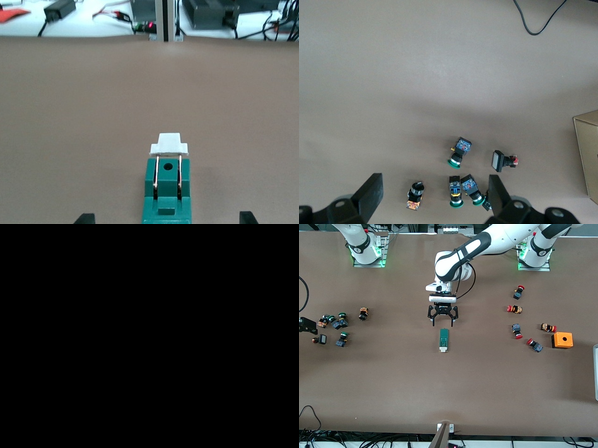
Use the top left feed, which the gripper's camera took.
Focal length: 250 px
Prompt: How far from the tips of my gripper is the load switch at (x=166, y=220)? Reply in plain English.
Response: The load switch at (x=166, y=220) lies roughly 44 millimeters from the fingertips.

